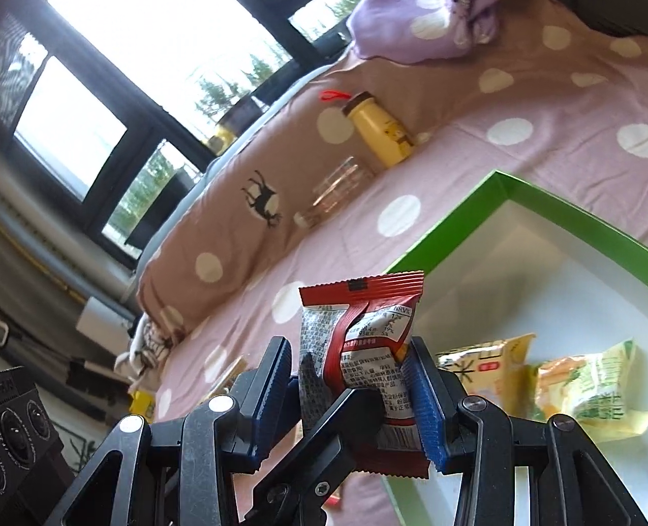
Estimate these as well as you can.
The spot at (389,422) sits 10.5 cm from the camera.
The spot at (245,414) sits 7.9 cm from the camera.
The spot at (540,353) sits 19.1 cm from the camera.
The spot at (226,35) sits 99.1 cm from the camera.
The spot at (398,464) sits 10.4 cm from the camera.
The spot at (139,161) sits 113.6 cm from the camera.
